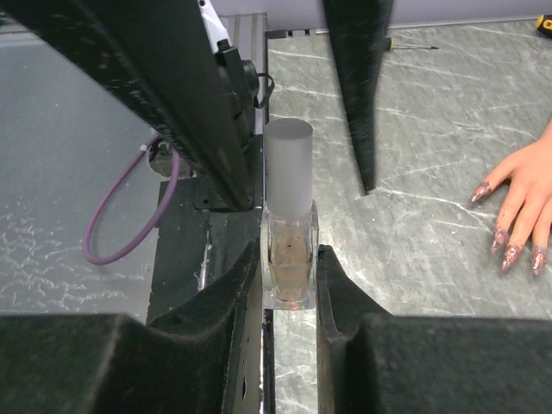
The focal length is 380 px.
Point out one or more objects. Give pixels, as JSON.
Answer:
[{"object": "small clear bottle", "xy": [289, 250]}]

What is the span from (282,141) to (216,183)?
26 mm

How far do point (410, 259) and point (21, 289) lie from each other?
418 millimetres

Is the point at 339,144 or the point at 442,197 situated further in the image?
the point at 339,144

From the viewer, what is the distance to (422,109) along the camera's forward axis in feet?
1.655

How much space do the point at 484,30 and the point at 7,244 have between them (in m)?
0.742

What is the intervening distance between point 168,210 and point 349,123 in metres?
0.386

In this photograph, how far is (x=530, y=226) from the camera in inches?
14.74

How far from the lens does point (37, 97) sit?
0.585m

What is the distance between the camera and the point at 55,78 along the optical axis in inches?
23.90

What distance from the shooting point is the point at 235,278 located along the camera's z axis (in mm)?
103

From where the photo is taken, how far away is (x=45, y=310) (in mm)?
405

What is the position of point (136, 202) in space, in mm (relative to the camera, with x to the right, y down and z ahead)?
(-167, -6, 467)

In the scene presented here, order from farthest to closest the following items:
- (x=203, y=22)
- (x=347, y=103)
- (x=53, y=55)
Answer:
(x=53, y=55) > (x=203, y=22) > (x=347, y=103)

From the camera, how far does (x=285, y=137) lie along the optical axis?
106 millimetres

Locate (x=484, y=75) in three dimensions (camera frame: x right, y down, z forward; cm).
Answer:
(31.0, -19.6, 52.9)

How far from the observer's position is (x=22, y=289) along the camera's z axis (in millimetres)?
421

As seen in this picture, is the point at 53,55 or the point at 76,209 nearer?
the point at 76,209
